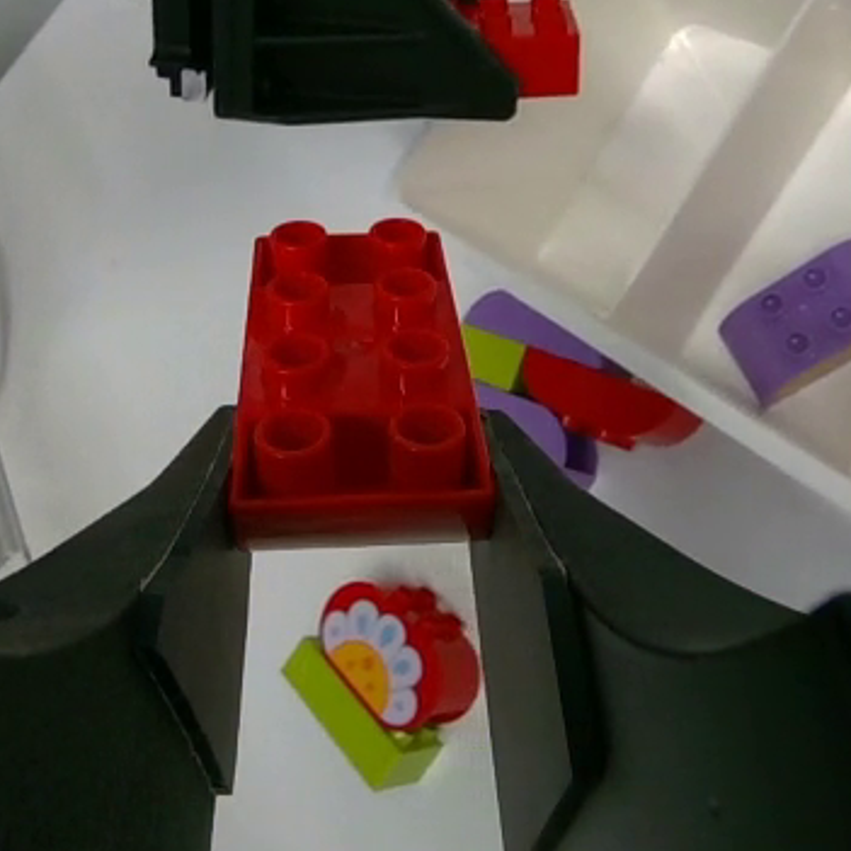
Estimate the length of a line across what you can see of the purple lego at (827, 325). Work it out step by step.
Physical size ≈ 3.3 cm
Edges: (795, 272), (848, 359)
Size in the image = √((848 - 795)² + (359 - 272)²) = 102 px
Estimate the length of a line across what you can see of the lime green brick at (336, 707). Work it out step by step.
Physical size ≈ 6.8 cm
Edges: (284, 667), (422, 774)
Size in the image = √((422 - 284)² + (774 - 667)²) = 175 px
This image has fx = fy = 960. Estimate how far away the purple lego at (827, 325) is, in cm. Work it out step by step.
Distance from the camera = focal length · physical size / size in the image = 960 · 3.3 / 102 = 31.1 cm
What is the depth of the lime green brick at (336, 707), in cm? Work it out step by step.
Distance from the camera = focal length · physical size / size in the image = 960 · 6.8 / 175 = 37.3 cm
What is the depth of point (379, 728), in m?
0.361
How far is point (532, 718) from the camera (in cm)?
8.8
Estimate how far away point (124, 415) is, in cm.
53.6
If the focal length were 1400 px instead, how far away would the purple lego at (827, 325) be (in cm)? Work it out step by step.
Distance from the camera = focal length · physical size / size in the image = 1400 · 3.3 / 102 = 45.3 cm
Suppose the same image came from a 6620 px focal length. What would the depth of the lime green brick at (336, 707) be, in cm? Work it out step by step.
Distance from the camera = focal length · physical size / size in the image = 6620 · 6.8 / 175 = 257.2 cm
